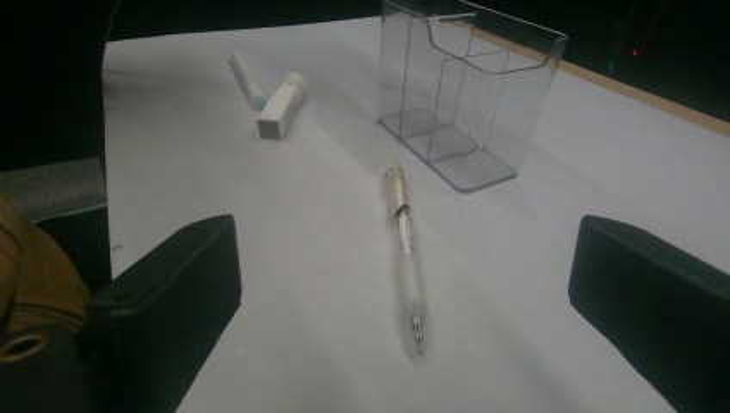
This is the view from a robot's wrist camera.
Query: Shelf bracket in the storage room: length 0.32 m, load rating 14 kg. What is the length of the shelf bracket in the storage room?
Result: The shelf bracket is 0.32 m long.
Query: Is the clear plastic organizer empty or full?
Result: It is empty.
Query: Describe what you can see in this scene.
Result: A clear plastic holder with compartments stands on a white surface, with a pale pen with a metal tip lying in front of it. Two more white objects, one slim and one blockier, lie further back on the left. Two dark gripper jaws reach in from the sides, and some brown material shows at the left edge.
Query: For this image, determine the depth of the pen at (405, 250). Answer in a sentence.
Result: The depth is 8.5 inches.
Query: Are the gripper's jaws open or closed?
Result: The gripper's jaws are open.
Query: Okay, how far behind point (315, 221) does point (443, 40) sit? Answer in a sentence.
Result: Depth difference is 1.9 inches.
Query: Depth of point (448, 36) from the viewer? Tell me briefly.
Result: Estimated at 11.2 inches.
